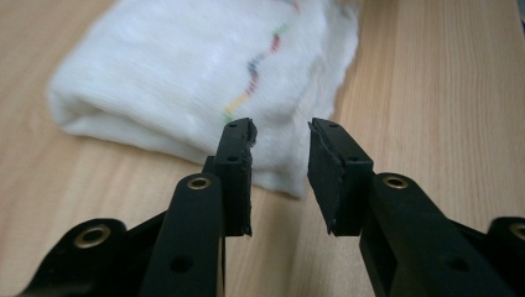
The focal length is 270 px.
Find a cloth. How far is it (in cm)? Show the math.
Position in the image: (180, 66)
Endpoints: (85, 34), (332, 103)
Span in the image = √((332 − 85)² + (103 − 34)²) = 256 px
True span ≈ 13.5 cm
Distance = focal length × true span ÷ span in the image = 270 × 13.5 ÷ 256 = 14.2 cm
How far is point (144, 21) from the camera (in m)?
0.141
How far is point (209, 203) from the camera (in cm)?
6.7
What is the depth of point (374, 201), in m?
0.071
